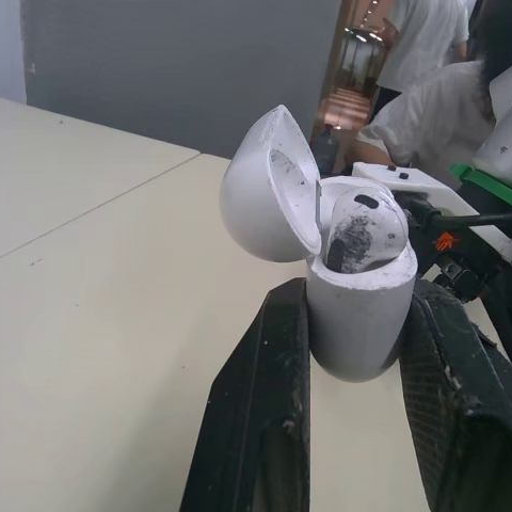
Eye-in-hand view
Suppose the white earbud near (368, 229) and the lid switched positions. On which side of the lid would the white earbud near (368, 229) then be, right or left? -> Left
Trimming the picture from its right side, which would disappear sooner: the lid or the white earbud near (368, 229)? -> The white earbud
